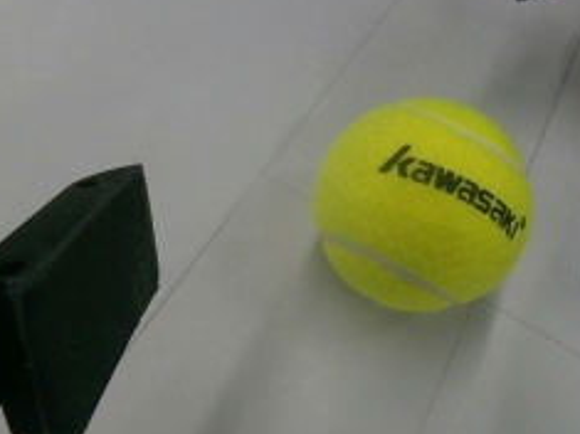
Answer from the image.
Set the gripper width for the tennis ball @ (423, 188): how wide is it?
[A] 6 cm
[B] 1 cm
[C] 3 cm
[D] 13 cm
A

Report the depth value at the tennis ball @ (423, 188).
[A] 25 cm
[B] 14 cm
B

